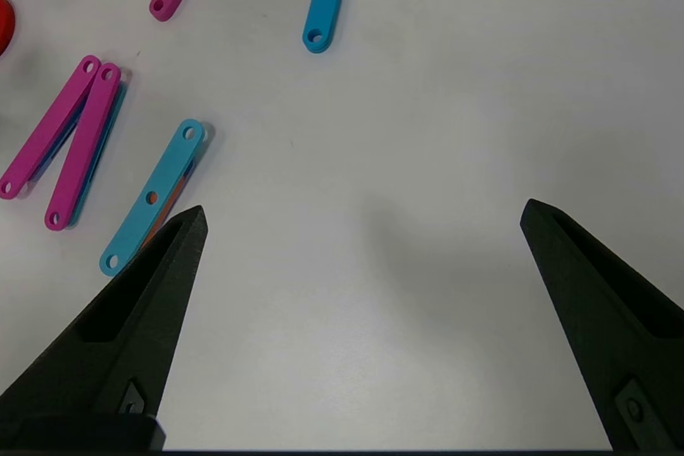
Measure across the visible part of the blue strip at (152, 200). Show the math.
Actual size ≈ 11.7 cm
Edges: (108, 275), (199, 123)
Size in the image = √((199 - 108)² + (275 - 123)²) = 177 px
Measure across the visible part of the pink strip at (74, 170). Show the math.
Actual size ≈ 12.8 cm
Edges: (53, 230), (113, 64)
Size in the image = √((113 - 53)² + (230 - 64)²) = 177 px
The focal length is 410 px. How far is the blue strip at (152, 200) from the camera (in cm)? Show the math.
Distance from the camera = focal length × actual size / size in the image = 410 × 11.7 / 177 = 27.1 cm
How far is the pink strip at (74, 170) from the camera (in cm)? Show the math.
Distance from the camera = focal length × actual size / size in the image = 410 × 12.8 / 177 = 29.6 cm
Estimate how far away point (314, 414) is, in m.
0.23
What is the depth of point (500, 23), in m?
0.24
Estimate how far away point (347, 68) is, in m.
0.26
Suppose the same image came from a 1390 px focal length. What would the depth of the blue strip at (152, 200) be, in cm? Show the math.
Distance from the camera = focal length × actual size / size in the image = 1390 × 11.7 / 177 = 91.9 cm
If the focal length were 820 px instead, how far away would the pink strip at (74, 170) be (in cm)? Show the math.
Distance from the camera = focal length × actual size / size in the image = 820 × 12.8 / 177 = 59.3 cm
